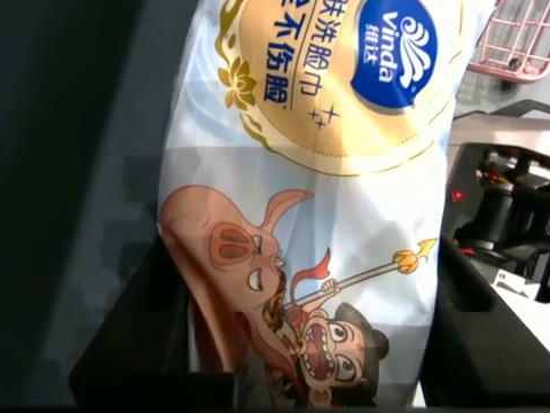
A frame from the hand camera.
**Question:** Distance from the pink cart at pixel (527, 33) to point (205, 189)? In metres, please.
**Answer:** 1.320

**Question:** What distance is the pink cart at pixel (527, 33) from the camera at? In metres, please.
**Answer:** 1.084

**Question:** What distance separates point (33, 371) from the camera? In metres, please.
**Answer:** 0.204

